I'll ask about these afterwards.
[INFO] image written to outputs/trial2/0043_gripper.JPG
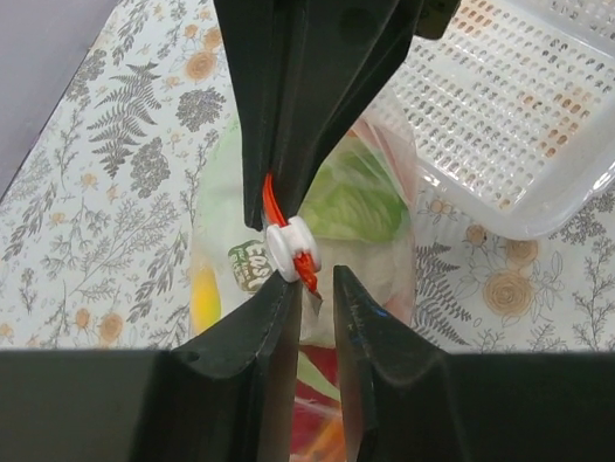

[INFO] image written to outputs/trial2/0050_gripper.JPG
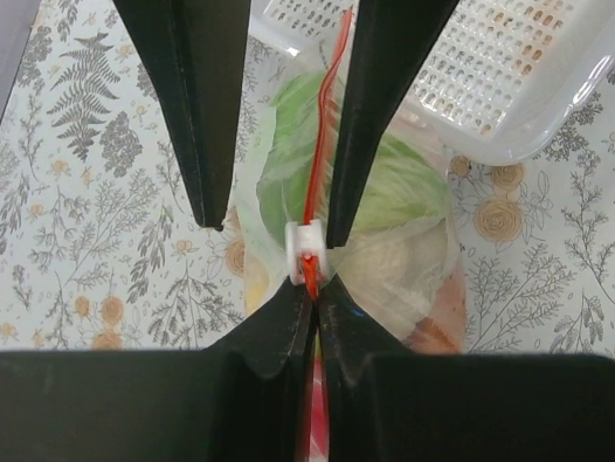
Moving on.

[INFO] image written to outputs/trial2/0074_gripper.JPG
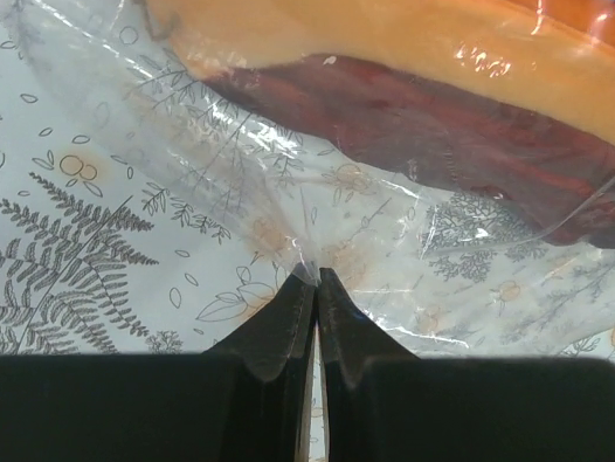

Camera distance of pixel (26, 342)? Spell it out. Twenty-three centimetres
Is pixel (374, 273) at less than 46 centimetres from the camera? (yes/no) Yes
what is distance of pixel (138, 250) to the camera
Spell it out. Twenty centimetres
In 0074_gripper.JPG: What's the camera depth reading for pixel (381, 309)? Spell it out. Twenty-four centimetres
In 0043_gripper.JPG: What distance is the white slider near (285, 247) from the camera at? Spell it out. Thirteen centimetres
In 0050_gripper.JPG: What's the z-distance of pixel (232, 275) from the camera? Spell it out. Forty-six centimetres
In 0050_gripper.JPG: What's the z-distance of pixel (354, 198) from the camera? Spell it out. Ten centimetres
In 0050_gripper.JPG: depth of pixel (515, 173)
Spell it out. Thirty-nine centimetres
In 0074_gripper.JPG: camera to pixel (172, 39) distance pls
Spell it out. Sixteen centimetres
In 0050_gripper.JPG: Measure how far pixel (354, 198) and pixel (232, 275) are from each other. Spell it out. Thirty-seven centimetres
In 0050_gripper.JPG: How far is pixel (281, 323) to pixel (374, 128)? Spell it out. Four centimetres
